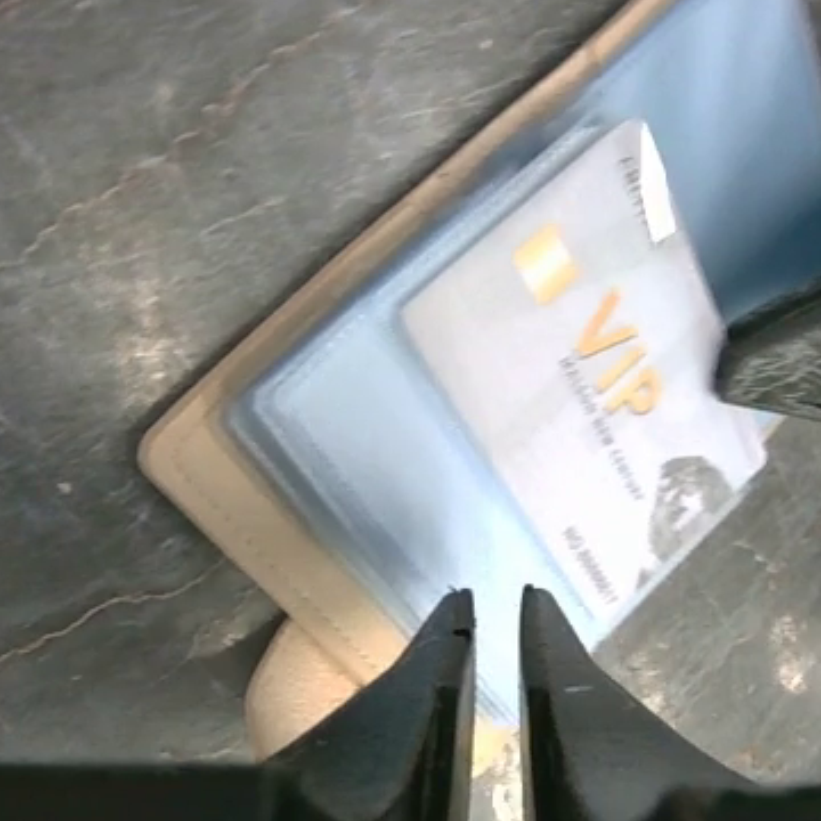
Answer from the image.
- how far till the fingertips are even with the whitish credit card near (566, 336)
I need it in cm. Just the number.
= 4.2
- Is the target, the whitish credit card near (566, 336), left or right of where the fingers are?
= right
